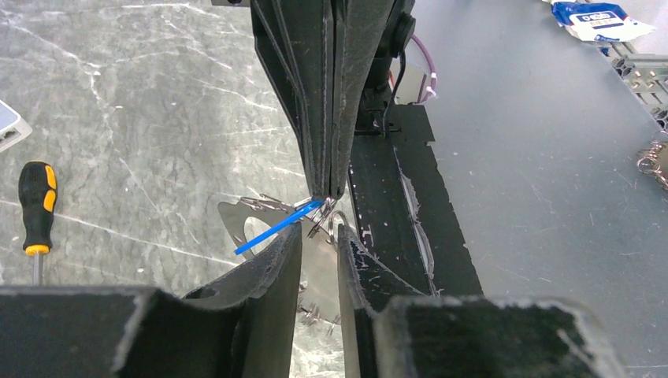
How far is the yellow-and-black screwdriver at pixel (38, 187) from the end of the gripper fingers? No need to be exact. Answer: Measured at the fingertips, my distance to the yellow-and-black screwdriver at pixel (38, 187) is 35 centimeters.
